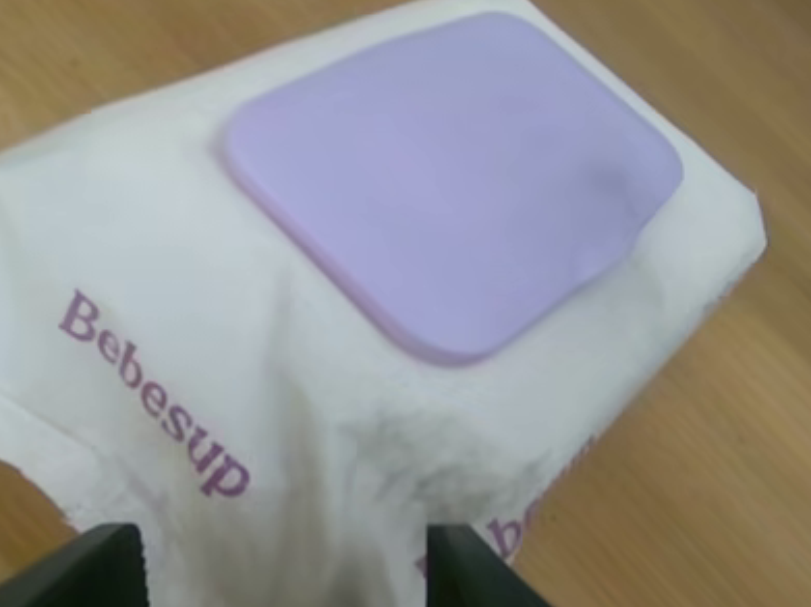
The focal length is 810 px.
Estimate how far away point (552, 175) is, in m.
0.177
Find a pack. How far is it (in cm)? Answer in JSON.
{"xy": [110, 365], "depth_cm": 13.4}
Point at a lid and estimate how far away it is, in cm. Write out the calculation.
Location: (449, 179)
Edge pixels: (348, 57), (578, 290)
Span in pixels = √((578 − 348)² + (290 − 57)²) = 327 px
Real span ≈ 6.9 cm
Distance from the camera = focal length × real span / span in pixels = 810 × 6.9 / 327 = 17.1 cm
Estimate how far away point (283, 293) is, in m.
0.135
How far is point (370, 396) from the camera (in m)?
0.133
